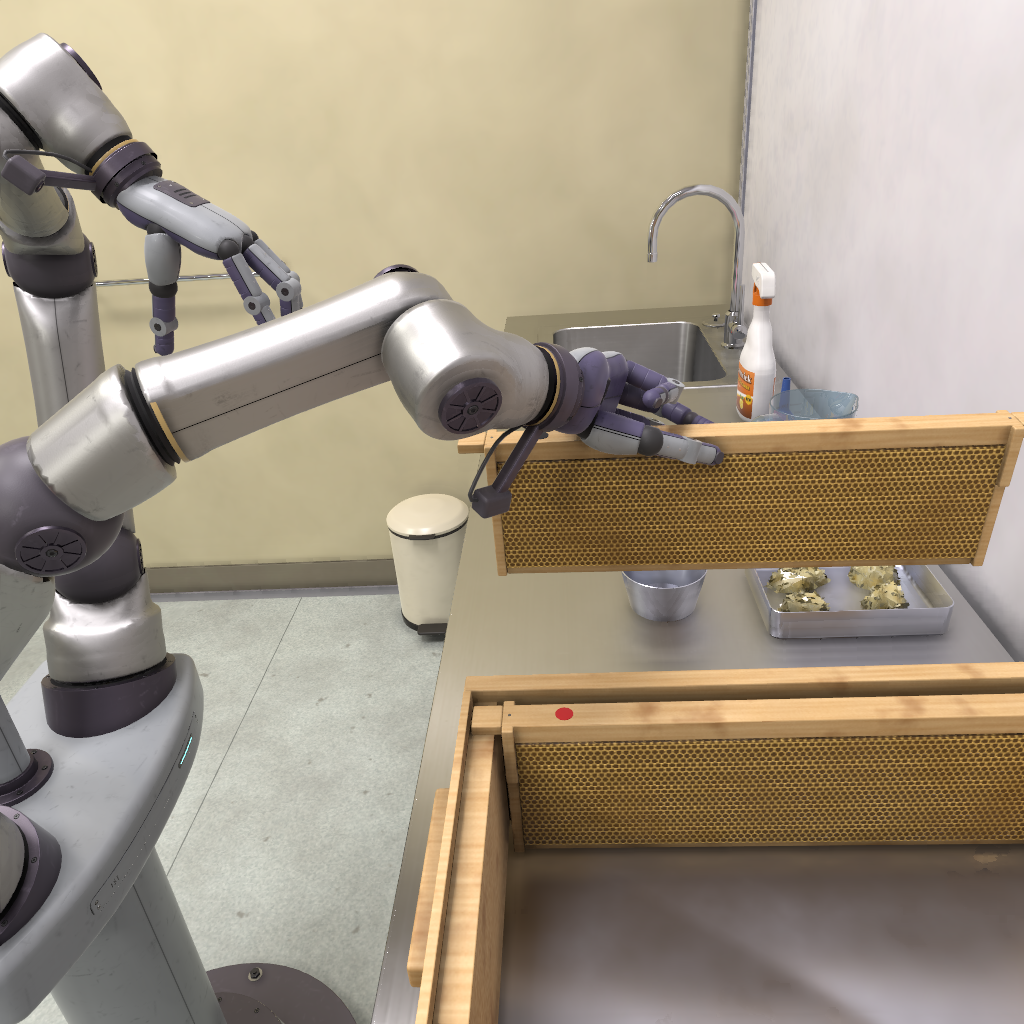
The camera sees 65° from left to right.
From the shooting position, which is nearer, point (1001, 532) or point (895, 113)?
point (1001, 532)

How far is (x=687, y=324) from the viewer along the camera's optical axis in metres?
2.077

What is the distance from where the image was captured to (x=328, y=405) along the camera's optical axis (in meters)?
2.464

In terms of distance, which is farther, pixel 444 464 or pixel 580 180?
pixel 444 464

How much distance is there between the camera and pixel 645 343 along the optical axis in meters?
2.110

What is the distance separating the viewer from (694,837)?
651 mm

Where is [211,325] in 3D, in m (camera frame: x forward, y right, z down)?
(2.361, -0.885, -0.549)

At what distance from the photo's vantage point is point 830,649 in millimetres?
890

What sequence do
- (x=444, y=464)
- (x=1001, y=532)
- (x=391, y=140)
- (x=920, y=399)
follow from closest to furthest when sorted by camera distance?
(x=1001, y=532)
(x=920, y=399)
(x=391, y=140)
(x=444, y=464)

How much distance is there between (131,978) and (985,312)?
1304mm

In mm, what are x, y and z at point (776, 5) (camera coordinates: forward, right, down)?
(1703, 562, -1076)

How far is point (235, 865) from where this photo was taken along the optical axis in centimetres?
178.3

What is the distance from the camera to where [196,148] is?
2134mm

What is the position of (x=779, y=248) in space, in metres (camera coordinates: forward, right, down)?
(1.756, 0.586, -0.577)

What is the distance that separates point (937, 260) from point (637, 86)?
126.7 centimetres

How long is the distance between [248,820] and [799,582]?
4.858ft

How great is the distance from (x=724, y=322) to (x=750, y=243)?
0.209 m

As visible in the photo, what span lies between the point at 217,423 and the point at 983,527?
63.0cm

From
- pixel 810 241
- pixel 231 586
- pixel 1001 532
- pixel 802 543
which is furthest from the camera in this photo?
pixel 231 586

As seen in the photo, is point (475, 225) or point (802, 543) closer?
point (802, 543)

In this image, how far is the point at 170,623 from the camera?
264.3 cm

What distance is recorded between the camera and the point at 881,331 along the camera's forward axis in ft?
3.978

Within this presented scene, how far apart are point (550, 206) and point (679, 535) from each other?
1.676 m
